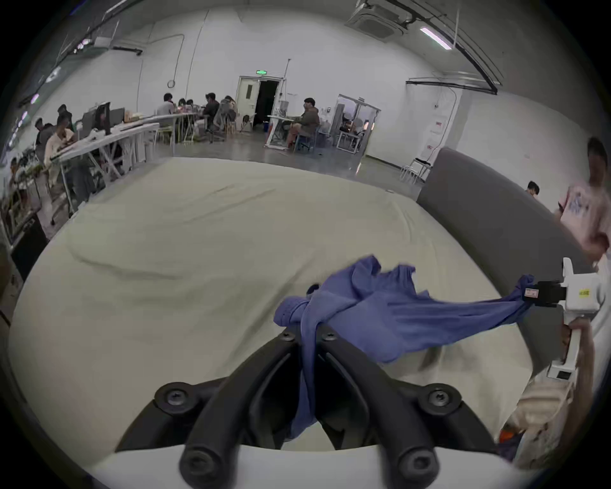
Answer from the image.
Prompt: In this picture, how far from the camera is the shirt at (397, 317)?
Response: ~23 cm.

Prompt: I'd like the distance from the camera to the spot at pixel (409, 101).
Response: ~485 cm.

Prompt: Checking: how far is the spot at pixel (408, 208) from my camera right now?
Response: ~104 cm.

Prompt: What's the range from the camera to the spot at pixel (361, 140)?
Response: ~604 cm.

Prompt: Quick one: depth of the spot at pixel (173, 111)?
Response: ~263 cm.

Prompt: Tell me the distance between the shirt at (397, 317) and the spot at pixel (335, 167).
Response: ~388 cm.

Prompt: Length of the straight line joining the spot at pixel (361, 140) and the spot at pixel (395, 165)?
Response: ~190 cm.

